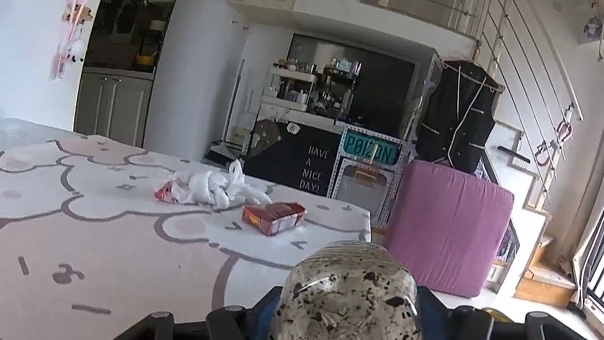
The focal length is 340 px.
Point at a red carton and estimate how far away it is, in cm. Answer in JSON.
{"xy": [274, 217], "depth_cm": 45.7}
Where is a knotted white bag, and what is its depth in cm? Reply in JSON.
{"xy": [207, 189], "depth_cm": 45.5}
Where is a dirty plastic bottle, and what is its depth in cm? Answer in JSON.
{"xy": [347, 318], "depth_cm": 10.5}
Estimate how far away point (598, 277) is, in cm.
224.5
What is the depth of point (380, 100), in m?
2.374
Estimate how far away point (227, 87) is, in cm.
231.6
